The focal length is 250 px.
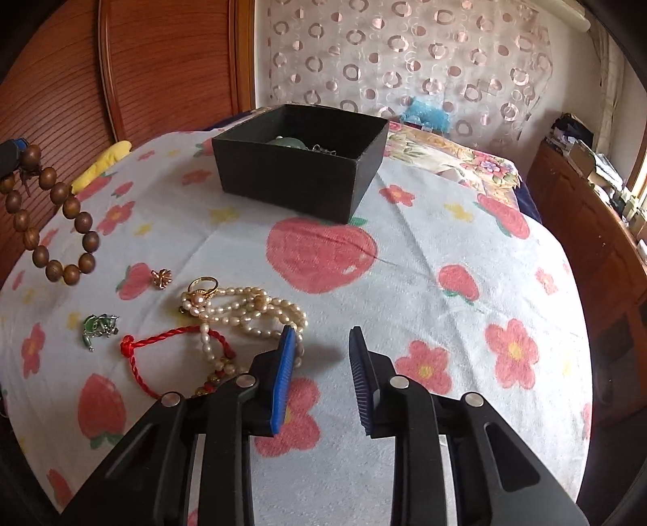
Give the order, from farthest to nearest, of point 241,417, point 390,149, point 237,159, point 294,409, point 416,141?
point 416,141, point 390,149, point 237,159, point 294,409, point 241,417

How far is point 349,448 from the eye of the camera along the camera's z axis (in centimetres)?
9.7

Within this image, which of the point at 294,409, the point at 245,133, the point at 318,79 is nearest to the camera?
the point at 294,409

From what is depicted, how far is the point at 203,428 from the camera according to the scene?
61mm

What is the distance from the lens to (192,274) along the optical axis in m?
0.156

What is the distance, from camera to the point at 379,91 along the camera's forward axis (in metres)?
1.528

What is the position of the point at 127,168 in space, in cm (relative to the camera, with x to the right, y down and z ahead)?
(-30.0, -16.1, 27.2)

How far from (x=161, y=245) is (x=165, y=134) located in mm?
347

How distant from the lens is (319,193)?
177mm

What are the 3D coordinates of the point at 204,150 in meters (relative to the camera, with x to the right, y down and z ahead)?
(-0.163, -0.169, 0.287)

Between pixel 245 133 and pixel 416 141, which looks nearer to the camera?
pixel 245 133

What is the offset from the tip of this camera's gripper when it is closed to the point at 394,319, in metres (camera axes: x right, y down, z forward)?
(0.042, -0.008, 0.013)

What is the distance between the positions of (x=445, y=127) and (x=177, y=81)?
173.7 centimetres

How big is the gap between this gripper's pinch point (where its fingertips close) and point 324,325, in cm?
1.2

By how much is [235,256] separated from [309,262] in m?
0.053

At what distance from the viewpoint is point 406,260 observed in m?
0.173

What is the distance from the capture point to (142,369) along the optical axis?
0.110 meters

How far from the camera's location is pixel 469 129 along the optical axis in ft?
4.711

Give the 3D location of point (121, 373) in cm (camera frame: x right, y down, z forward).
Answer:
(-12.3, 6.2, 10.6)

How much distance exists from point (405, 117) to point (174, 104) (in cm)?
159.6

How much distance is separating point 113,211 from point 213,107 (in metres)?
1.089

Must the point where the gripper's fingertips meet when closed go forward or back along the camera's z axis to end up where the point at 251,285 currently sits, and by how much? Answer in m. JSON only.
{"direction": "forward", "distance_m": 0.024}

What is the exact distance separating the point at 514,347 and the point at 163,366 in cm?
22.4

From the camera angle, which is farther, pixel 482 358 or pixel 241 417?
pixel 482 358

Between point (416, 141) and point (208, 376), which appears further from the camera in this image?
point (416, 141)

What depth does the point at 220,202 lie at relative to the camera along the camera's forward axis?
0.208 meters

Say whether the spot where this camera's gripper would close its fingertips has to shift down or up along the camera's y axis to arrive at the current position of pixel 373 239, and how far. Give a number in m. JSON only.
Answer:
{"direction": "up", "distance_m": 0.061}
